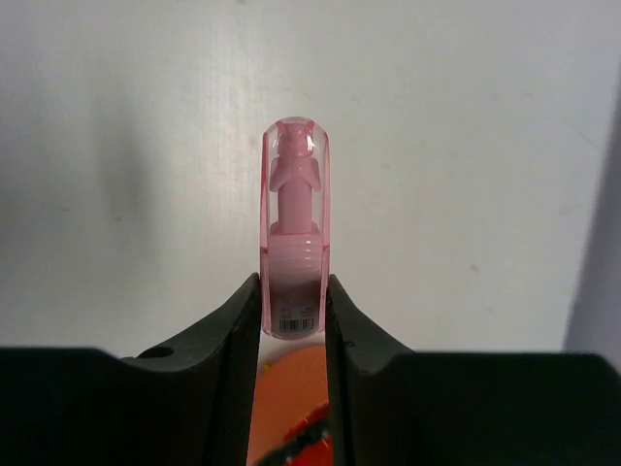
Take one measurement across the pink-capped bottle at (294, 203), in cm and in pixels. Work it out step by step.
True span ~ 7.8 cm
Endpoints: (294, 117), (294, 338)
Span in the image = 338 - 117 = 221 px
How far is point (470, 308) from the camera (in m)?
0.49
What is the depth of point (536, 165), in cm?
47.1
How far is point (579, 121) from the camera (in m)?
0.48
